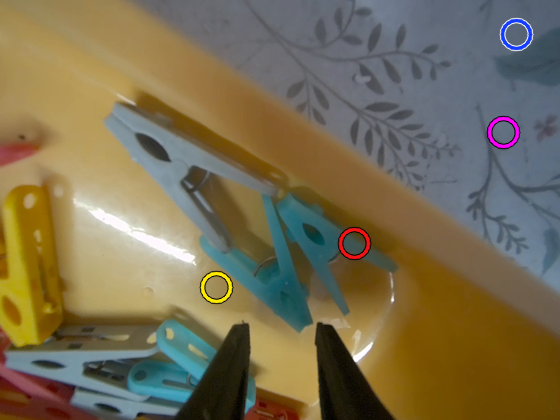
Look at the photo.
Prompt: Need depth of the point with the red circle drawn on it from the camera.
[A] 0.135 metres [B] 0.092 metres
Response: [B] 0.092 metres

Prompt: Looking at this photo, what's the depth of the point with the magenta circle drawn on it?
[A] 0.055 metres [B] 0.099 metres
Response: [B] 0.099 metres

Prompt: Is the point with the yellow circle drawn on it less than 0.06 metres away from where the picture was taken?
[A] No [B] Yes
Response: [A] No

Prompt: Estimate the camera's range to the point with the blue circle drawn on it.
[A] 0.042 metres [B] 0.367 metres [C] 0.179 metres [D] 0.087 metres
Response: [D] 0.087 metres

